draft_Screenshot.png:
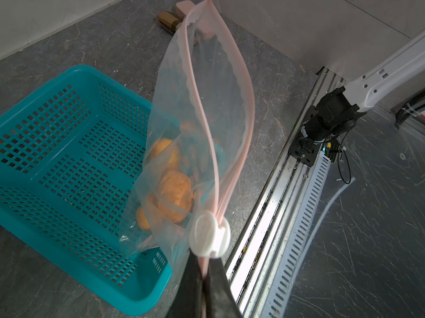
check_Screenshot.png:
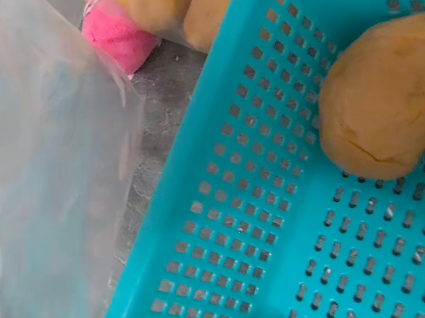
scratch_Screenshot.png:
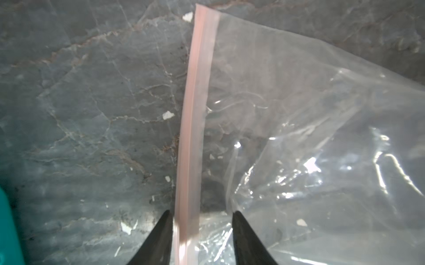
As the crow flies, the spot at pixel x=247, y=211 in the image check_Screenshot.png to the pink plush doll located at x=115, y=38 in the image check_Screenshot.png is 18.9 cm.
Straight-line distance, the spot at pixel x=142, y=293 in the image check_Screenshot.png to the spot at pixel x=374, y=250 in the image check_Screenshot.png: 13.4 cm.
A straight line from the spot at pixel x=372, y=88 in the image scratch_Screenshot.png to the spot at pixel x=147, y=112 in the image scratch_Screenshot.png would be 14.8 cm long.
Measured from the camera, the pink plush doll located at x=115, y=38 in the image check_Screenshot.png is 33.3 cm away.
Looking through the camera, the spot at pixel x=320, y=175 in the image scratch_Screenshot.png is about 10.3 cm away.
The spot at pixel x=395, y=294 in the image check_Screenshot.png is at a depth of 24.0 cm.
